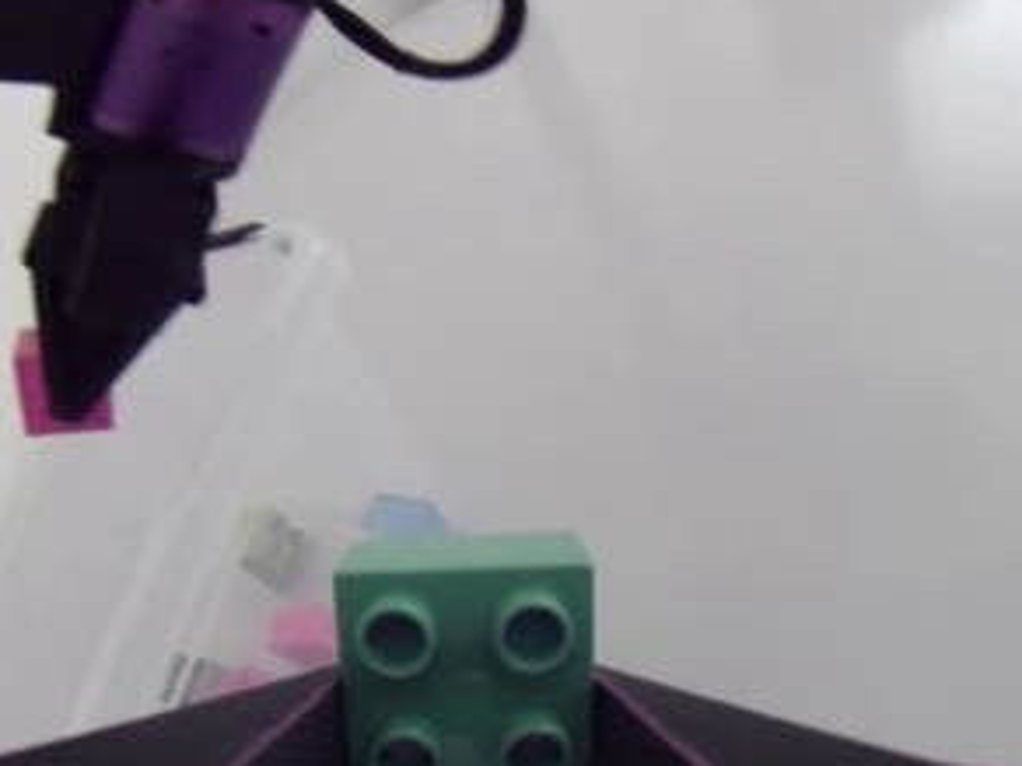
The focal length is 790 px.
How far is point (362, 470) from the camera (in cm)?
31.4
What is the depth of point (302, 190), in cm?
67.0
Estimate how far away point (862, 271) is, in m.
0.374
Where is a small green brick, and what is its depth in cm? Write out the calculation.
Pixel: (467, 606)
Edges: (340, 670), (588, 661)
Size in pixels = √((588 - 340)² + (670 - 661)²) = 248 px
True size ≈ 3.1 cm
Depth = focal length · true size / size in pixels = 790 · 3.1 / 248 = 9.9 cm
